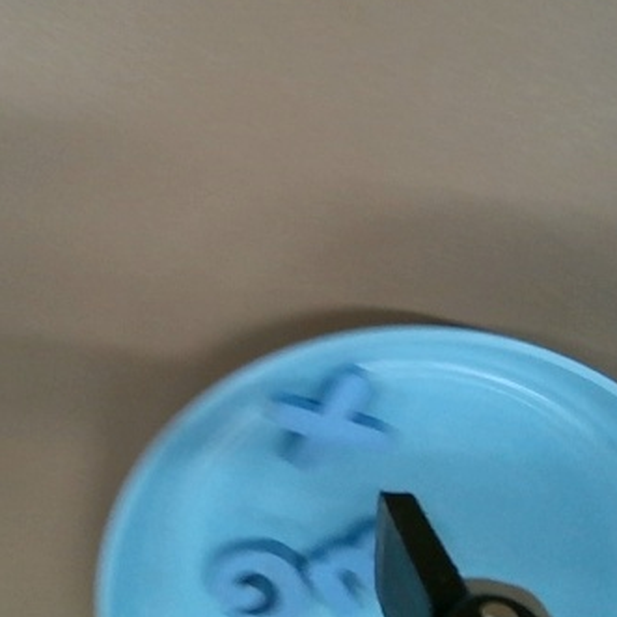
State the lateral offset of the blue plate at pixel 560,491 with respect to the gripper tips. In inches, please.
Right by 4.8 inches.
How far forward along the approach axis does the blue plate at pixel 560,491 sit relative to the gripper's fingertips in inches?
Approximately 2.4 inches.
